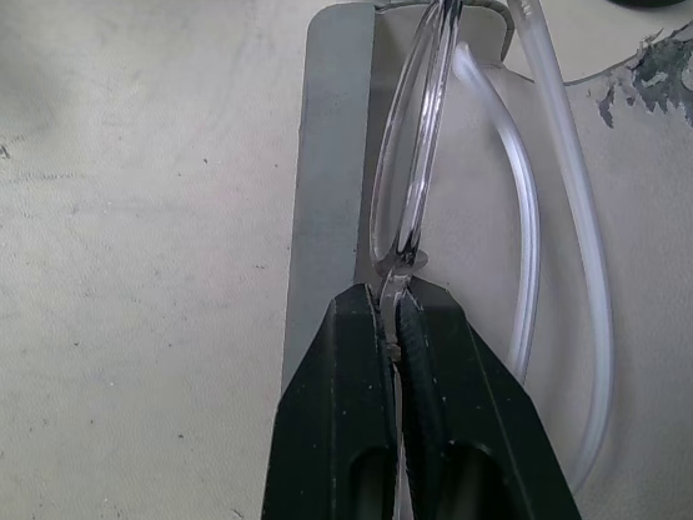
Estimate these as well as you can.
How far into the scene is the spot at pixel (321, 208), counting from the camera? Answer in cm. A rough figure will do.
11
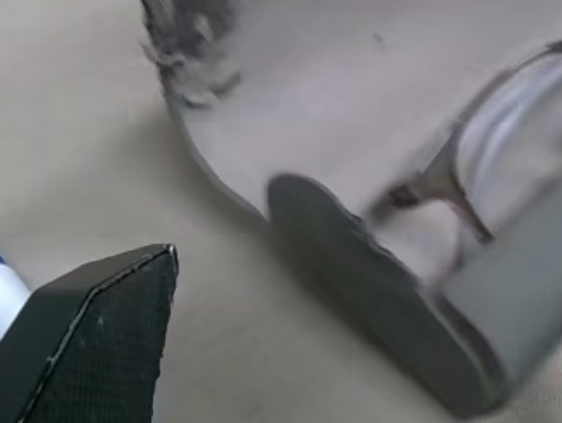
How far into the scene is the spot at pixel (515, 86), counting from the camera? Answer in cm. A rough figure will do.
17
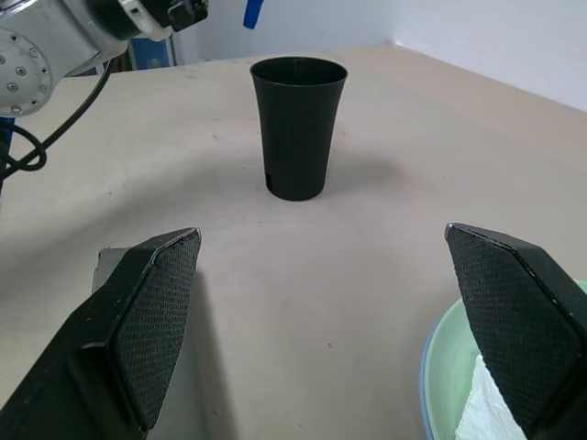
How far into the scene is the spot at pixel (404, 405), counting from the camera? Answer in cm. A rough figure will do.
20
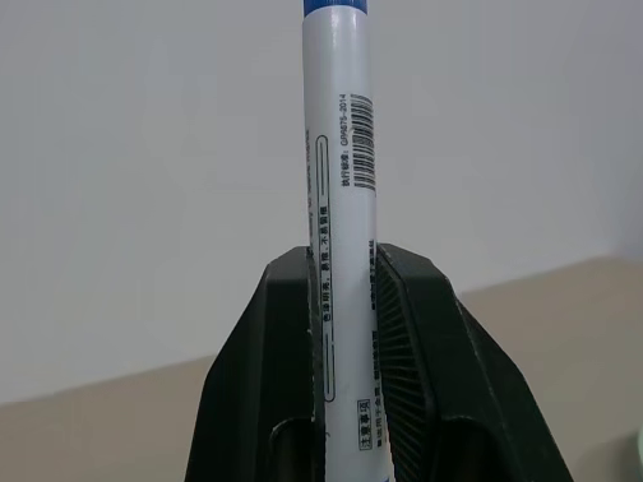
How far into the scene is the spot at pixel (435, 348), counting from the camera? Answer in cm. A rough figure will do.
6
